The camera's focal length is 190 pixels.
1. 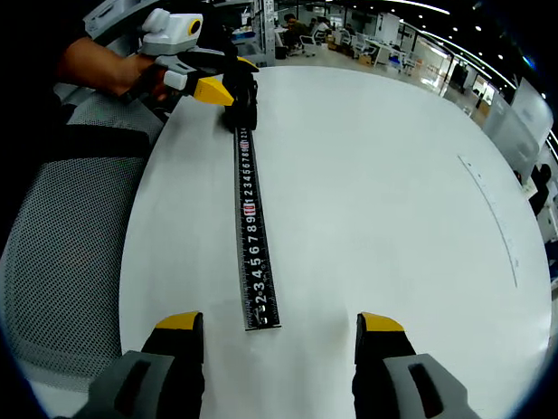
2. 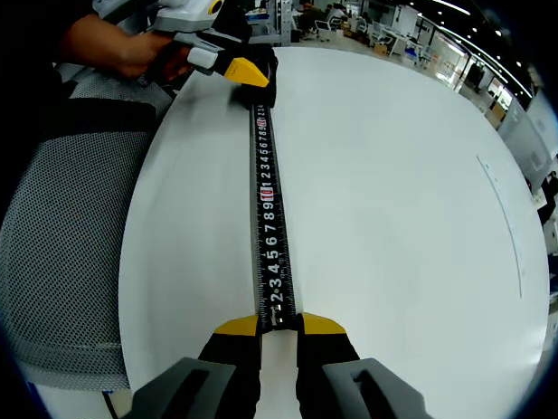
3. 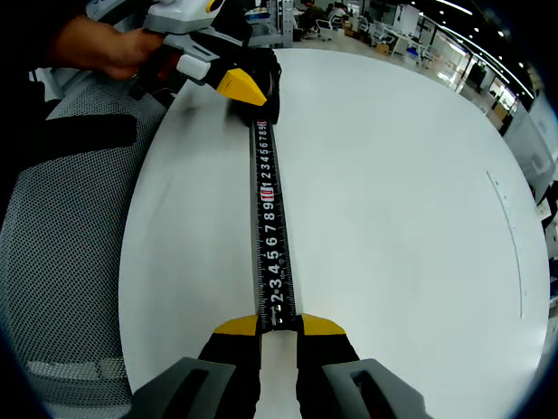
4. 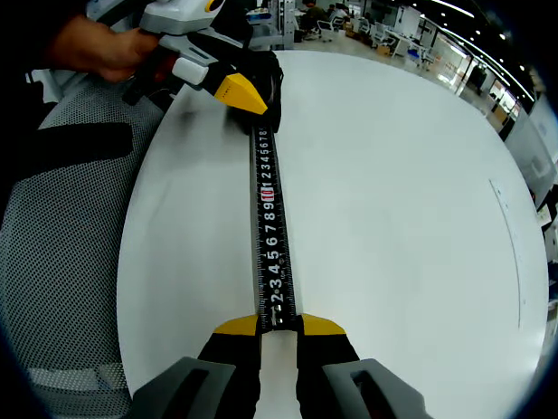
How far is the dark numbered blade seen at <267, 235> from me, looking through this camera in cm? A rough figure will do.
13
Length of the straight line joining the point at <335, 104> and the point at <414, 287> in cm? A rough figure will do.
25
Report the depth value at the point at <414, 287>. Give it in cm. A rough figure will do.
13
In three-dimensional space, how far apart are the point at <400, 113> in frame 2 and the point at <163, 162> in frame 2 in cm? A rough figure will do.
35
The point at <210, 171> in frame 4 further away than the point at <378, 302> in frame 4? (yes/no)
yes
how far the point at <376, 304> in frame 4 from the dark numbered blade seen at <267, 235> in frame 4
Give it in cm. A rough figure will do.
10
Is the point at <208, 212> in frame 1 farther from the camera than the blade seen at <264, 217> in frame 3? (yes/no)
yes
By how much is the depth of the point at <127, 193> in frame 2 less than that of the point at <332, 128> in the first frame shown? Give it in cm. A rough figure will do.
7
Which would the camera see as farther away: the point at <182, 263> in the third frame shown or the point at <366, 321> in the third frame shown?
point at <182, 263> in the third frame shown
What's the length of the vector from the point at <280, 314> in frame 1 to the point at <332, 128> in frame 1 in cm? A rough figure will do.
25
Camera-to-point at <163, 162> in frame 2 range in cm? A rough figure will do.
19
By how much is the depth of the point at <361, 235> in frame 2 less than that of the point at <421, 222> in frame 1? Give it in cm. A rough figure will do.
3
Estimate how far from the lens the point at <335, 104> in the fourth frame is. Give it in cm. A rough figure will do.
24
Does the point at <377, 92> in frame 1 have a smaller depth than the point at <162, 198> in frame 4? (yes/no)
no
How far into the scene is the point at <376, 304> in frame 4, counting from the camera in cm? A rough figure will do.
12
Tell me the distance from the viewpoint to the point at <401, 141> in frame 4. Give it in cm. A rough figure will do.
21
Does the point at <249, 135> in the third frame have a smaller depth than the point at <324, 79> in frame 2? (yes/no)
yes
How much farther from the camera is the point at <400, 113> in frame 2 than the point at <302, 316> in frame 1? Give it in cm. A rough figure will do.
11
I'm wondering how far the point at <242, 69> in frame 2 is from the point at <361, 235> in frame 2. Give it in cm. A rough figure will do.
22
